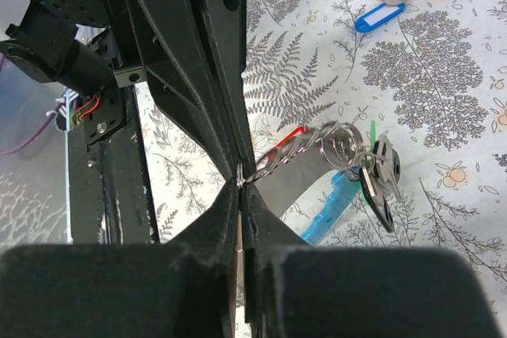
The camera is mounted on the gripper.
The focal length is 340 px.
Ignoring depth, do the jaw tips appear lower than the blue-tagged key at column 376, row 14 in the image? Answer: Yes.
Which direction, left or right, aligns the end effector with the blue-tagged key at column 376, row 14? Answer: Easy: right.
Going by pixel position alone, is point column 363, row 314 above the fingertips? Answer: No.
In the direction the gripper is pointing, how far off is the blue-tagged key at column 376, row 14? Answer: That'd be 21.8 cm.
